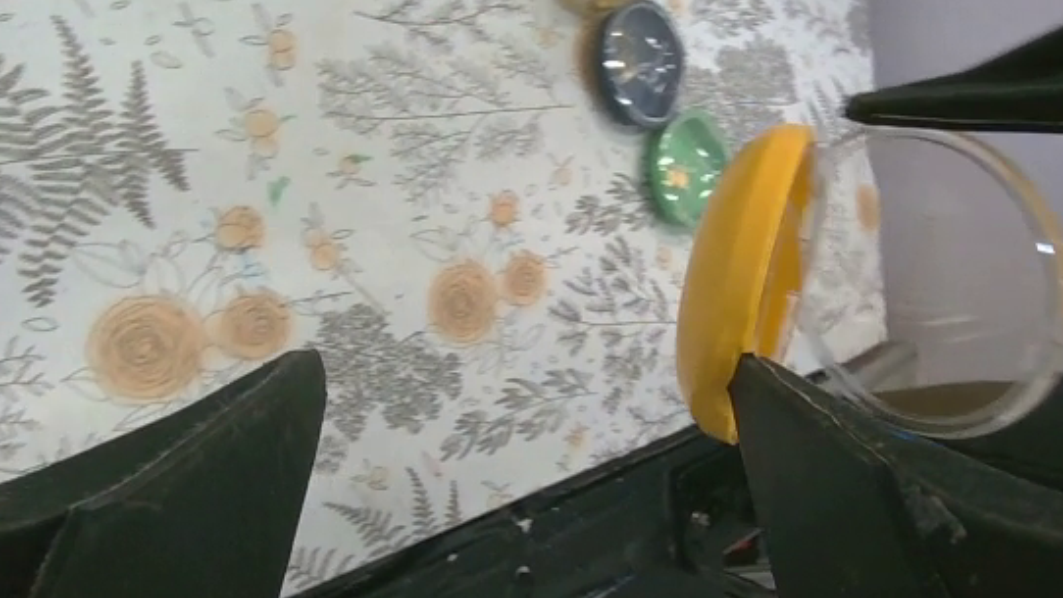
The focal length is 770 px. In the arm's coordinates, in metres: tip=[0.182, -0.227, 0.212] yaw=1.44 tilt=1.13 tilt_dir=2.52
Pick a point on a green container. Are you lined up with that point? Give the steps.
Green container: pixel (683, 169)
Spot straight below the gripper: (165, 344)
Offset right in the picture ~ 0.300 m
Offset up in the picture ~ 0.105 m
Picture right, in the arm's axes = (cos(yaw), sin(yaw)) = (cos(1.44), sin(1.44)) = (0.130, 0.991)
Picture up, in the arm's axes = (-sin(yaw), cos(yaw)) = (-0.991, 0.130)
Move = offset right * picture right + offset up * picture up = 0.300 * (0.130, 0.991) + 0.105 * (-0.991, 0.130) = (-0.065, 0.311) m
Goal = tip + move = (0.182, -0.227) + (-0.065, 0.311) = (0.117, 0.084) m
Length of the move = sqrt((-0.065)**2 + 0.311**2) = 0.318 m
Lined up (within 0.02 m)? 0.318 >= 0.02, so no
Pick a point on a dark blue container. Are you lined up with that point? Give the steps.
Dark blue container: pixel (640, 65)
Spot straight below the gripper: (165, 344)
Offset right in the picture ~ 0.250 m
Offset up in the picture ~ 0.159 m
Picture right, in the arm's axes = (cos(yaw), sin(yaw)) = (cos(1.44), sin(1.44)) = (0.130, 0.991)
Picture up, in the arm's axes = (-sin(yaw), cos(yaw)) = (-0.991, 0.130)
Move = offset right * picture right + offset up * picture up = 0.250 * (0.130, 0.991) + 0.159 * (-0.991, 0.130) = (-0.125, 0.268) m
Goal = tip + move = (0.182, -0.227) + (-0.125, 0.268) = (0.057, 0.041) m
Length of the move = sqrt((-0.125)**2 + 0.268**2) = 0.296 m
Lined up (within 0.02 m)? 0.296 >= 0.02, so no
